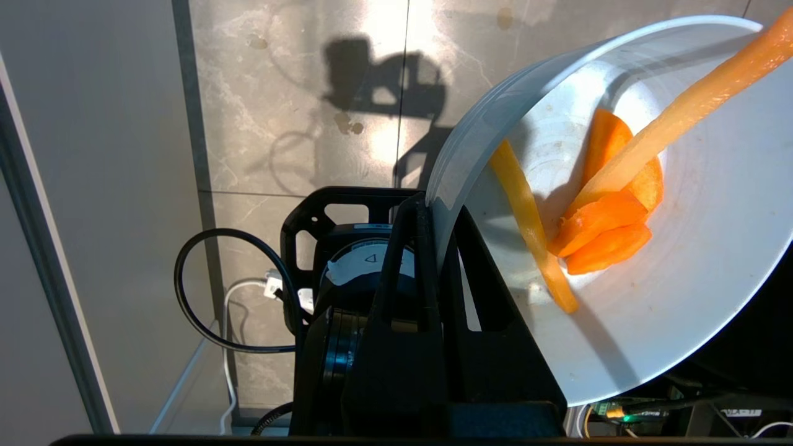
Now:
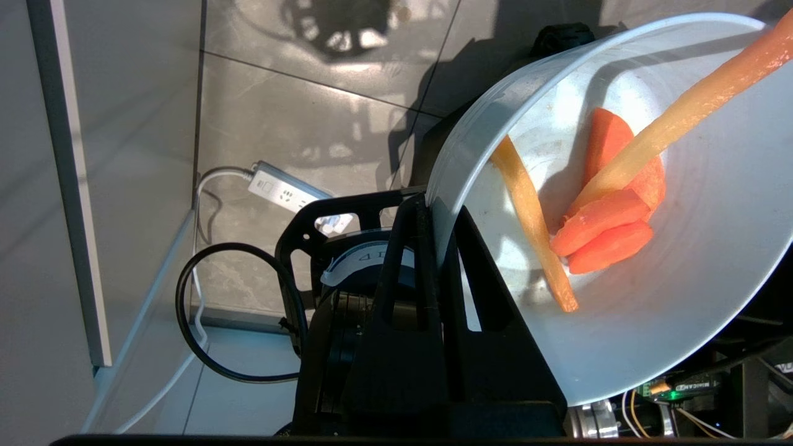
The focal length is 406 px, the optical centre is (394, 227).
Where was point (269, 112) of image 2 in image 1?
[270, 228]
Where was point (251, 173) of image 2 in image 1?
[265, 280]
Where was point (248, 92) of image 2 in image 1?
[251, 216]
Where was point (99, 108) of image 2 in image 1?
[96, 265]
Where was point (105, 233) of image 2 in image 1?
[112, 353]
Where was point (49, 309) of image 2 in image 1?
[59, 417]
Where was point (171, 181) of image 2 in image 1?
[187, 301]
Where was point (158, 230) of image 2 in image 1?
[176, 342]
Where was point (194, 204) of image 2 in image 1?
[220, 314]
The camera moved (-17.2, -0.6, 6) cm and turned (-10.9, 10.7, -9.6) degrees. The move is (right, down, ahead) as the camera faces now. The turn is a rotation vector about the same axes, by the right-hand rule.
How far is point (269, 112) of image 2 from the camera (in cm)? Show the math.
Same point in image 1: (270, 228)
Lens distortion: small
Without the rotation = (270, 228) rotated by (10.9, -10.7, 9.6) degrees = (186, 117)
Shift in x = 186 - 269 = -83 px
Pixels from centre = 186 - 394 = -208 px
Depth = (focal length × move right - pixels from centre × move ahead) / shift = (406 × (-17.2) - (-208) × 6) / (-83) = (-6983.2 - (-1248)) / (-83) = -5735.2 / (-83) = 69.1 cm
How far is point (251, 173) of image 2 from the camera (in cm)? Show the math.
Same point in image 1: (265, 280)
Lens distortion: small
Without the rotation = (265, 280) rotated by (10.9, -10.7, 9.6) degrees = (174, 173)
Shift in x = 174 - 251 = -77 px
Pixels from centre = 174 - 394 = -220 px
Depth = (focal length × move right - pixels from centre × move ahead) / shift = (406 × (-17.2) - (-220) × 6) / (-77) = (-6983.2 - (-1320)) / (-77) = -5663.2 / (-77) = 73.5 cm
